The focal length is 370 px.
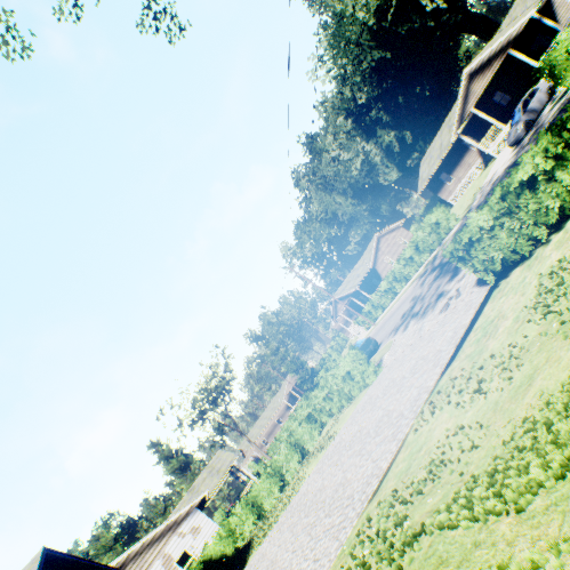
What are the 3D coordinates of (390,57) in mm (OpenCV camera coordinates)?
(13281, -28222, 45516)

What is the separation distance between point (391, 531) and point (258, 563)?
34.0 feet

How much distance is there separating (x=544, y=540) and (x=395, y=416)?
24.2 feet

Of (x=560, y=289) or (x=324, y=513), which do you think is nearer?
(x=560, y=289)

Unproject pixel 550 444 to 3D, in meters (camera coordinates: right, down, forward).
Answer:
(2.80, 1.69, 3.65)

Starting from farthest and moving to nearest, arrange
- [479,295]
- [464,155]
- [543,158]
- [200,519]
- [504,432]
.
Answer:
[464,155] > [200,519] > [479,295] > [543,158] > [504,432]

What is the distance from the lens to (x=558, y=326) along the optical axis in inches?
224

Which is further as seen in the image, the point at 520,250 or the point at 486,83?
the point at 486,83

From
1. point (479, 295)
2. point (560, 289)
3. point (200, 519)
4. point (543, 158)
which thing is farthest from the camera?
point (200, 519)

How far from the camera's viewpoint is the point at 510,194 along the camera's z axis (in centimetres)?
908

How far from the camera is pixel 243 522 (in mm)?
23548

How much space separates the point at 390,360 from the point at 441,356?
9.36m

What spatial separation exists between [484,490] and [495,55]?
3585cm

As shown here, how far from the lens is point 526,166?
834 centimetres

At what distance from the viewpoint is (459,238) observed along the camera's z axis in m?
10.7

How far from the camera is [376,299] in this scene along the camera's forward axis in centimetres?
4138

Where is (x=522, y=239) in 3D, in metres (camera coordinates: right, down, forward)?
(6.57, -1.25, 9.73)

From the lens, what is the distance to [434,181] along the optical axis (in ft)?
145

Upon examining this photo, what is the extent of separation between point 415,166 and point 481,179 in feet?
101

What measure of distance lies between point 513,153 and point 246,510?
3022cm

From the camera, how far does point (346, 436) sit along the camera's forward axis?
1481cm

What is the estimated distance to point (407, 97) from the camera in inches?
2035

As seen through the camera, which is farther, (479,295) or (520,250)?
(479,295)
